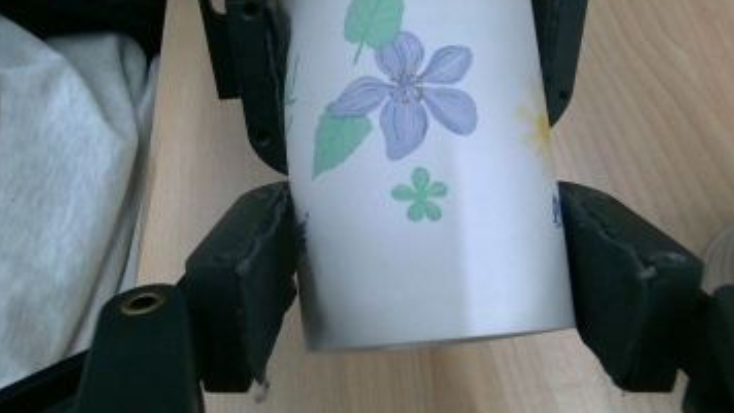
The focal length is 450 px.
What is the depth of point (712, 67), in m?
0.20
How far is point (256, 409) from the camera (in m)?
0.16
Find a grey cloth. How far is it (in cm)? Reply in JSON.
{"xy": [50, 100], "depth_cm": 20.4}
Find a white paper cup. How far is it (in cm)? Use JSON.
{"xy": [423, 178], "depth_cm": 6.7}
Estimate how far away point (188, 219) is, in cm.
19.5
